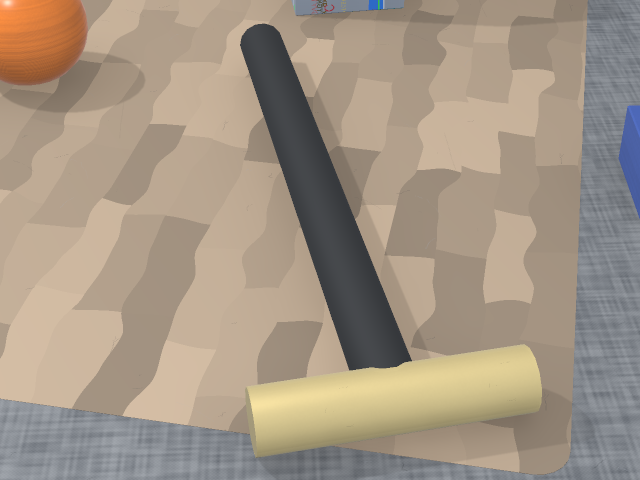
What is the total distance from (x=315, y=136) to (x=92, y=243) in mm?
121

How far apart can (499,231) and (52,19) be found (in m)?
0.27

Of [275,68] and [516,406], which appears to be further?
[275,68]

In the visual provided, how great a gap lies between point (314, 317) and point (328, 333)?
12mm

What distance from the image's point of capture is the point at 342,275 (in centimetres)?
49.1

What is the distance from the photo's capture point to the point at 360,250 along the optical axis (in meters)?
0.51

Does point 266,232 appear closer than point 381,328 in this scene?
No

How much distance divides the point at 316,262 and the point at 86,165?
15.9cm

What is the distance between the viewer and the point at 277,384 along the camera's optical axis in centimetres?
43.8

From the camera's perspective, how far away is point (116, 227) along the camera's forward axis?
56.1 centimetres

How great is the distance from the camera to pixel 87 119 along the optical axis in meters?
0.64

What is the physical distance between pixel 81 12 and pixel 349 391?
0.32 m

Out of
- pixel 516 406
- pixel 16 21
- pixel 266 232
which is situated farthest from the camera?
pixel 16 21

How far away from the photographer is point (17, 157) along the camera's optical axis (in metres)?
0.61

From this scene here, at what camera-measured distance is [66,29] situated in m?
0.64

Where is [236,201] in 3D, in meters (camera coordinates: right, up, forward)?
(-0.041, 0.019, 0.578)

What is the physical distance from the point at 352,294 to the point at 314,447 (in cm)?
7.2

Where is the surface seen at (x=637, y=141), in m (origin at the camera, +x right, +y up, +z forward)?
(0.154, 0.048, 0.567)

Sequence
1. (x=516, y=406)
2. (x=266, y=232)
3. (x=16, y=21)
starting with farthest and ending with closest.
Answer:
(x=16, y=21) > (x=266, y=232) > (x=516, y=406)

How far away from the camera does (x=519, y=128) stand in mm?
631

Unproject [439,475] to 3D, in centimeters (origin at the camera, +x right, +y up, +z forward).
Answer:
(4.4, -8.8, 43.5)

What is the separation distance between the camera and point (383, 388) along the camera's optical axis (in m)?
0.44

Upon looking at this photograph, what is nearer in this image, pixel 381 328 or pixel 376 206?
pixel 381 328
